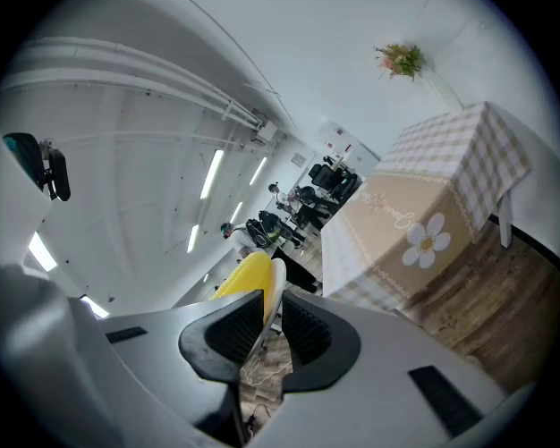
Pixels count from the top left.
What's the distance to pixel (156, 167) from the camera position in feet? A rough figure will do.
roughly 6 ft

Does pixel (322, 178) or pixel (196, 271) sit farther from the camera?
pixel (196, 271)

What's the depth of pixel (230, 165) in this frame in feet? A rough figure will do.
roughly 13 ft

Quick one: depth of pixel (250, 115) in feet? A rough figure will do.
roughly 7 ft

distance from pixel (322, 178) to pixel (366, 140) in feet? A rough figure will do.
roughly 5 ft

How far from pixel (196, 271) is pixel (250, 115) in feet? A rough figure will do.
roughly 17 ft

Distance between pixel (393, 203) and pixel (230, 165) please
Use feet. A rough figure will do.
roughly 14 ft

